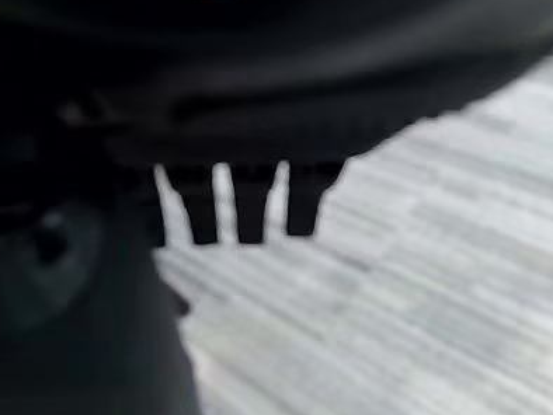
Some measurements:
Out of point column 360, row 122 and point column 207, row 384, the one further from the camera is point column 207, row 384.
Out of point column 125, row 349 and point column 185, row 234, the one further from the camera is point column 185, row 234.
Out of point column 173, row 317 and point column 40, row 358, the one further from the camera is point column 173, row 317.
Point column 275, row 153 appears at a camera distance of 0.07 metres.
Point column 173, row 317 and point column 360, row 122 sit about 0.06 metres from each other.
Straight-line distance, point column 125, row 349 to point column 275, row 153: 0.05 metres.
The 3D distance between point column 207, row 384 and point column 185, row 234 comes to 0.23 metres.
